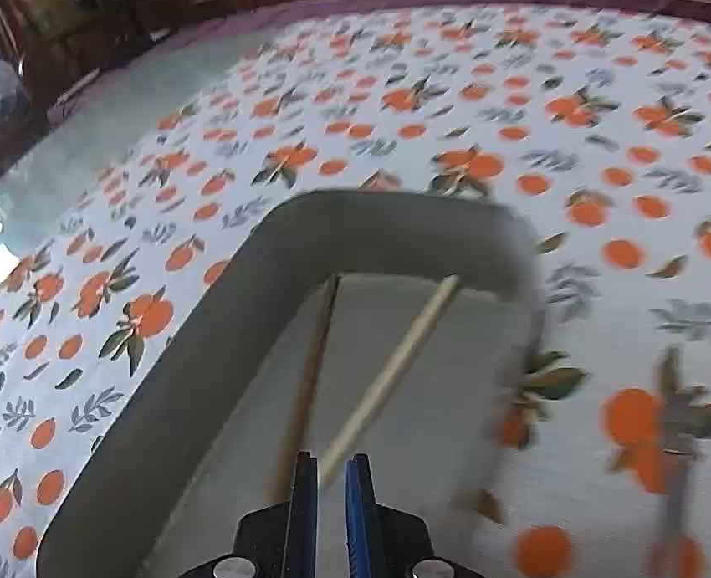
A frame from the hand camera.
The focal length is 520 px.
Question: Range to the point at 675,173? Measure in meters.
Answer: 0.267

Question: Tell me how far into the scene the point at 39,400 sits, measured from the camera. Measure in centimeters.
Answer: 27.6

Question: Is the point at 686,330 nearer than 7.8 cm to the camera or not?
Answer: no

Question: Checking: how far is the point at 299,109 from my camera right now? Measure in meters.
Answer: 0.451

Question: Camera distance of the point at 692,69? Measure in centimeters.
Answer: 35.5

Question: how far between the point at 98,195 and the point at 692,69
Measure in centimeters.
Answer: 57.0

